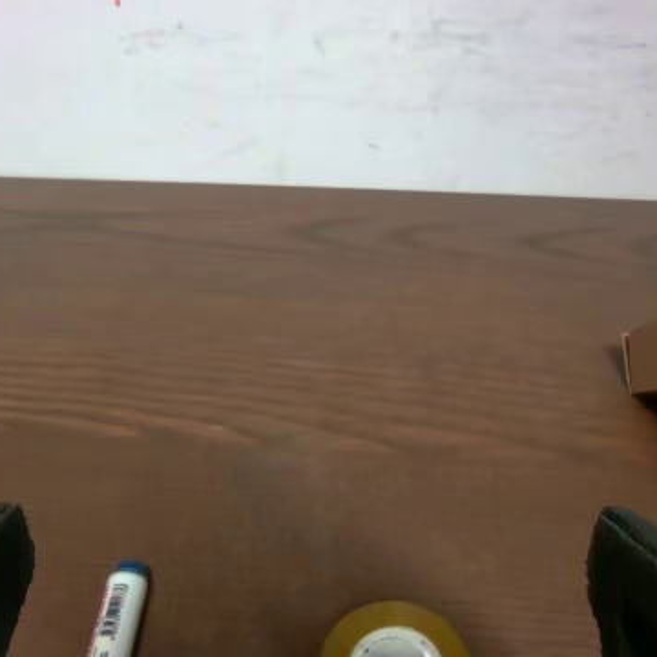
Operator: In a horizontally flipped copy of this photo, is the tape roll to the left or right of the blue cap located at (126,566)?
Robot: left
Operator: Which way should a wrist camera swing, left or right, to re-center its view from the blue cap located at (126,566) to the tape roll?
Robot: right
